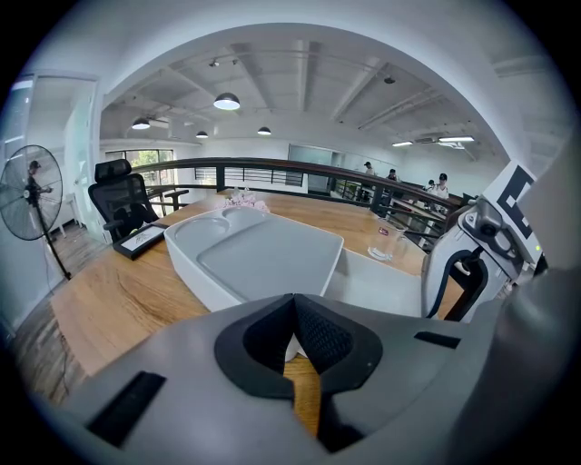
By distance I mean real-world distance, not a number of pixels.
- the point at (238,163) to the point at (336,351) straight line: 1.10 m.
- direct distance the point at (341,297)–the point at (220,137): 6.61 m.
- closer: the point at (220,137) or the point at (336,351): The point at (336,351).
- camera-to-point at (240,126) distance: 4.42 m.
